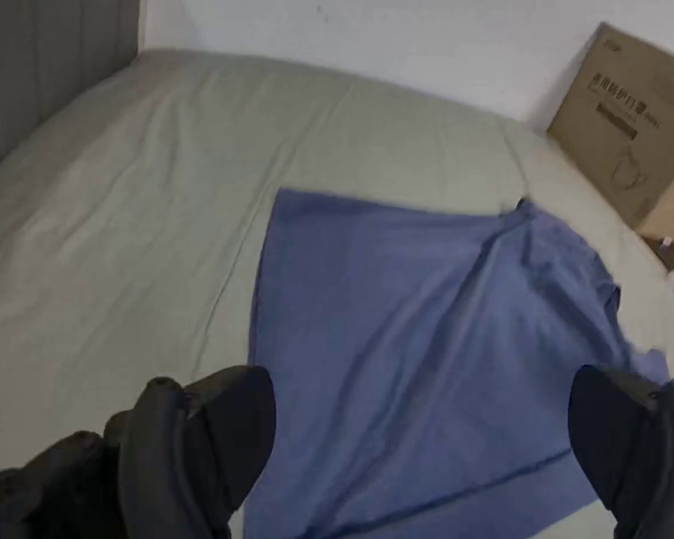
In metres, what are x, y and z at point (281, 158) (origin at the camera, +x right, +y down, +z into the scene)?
(-0.100, -0.183, 0.547)

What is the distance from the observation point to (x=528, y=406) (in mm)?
317

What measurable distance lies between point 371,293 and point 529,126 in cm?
105.8

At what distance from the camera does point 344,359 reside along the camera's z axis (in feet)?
1.10

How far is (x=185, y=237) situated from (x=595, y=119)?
46.79 inches

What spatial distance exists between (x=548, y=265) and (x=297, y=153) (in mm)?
466

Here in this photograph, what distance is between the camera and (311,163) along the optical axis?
0.55 meters

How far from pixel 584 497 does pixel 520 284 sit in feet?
1.00

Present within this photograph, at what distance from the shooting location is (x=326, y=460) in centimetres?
26.7

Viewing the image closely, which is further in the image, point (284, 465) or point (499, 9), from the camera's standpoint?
point (499, 9)

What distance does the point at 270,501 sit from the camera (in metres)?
0.24

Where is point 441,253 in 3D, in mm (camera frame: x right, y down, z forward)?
(148, -22, 460)

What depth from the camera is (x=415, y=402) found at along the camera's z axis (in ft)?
1.02

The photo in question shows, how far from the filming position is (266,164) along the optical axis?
0.53m

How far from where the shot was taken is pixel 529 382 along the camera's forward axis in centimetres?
33.7

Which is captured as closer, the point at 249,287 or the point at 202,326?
the point at 202,326

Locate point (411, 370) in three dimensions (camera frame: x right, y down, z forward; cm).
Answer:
(7.3, 10.6, 33.3)

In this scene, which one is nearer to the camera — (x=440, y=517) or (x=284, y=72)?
(x=440, y=517)

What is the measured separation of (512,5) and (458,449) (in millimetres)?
1168

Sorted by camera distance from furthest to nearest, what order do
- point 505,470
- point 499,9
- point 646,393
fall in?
1. point 499,9
2. point 505,470
3. point 646,393

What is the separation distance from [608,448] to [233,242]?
16.18 inches

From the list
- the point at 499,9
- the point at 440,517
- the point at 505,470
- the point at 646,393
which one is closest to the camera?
the point at 646,393

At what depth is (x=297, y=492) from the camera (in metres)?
0.24
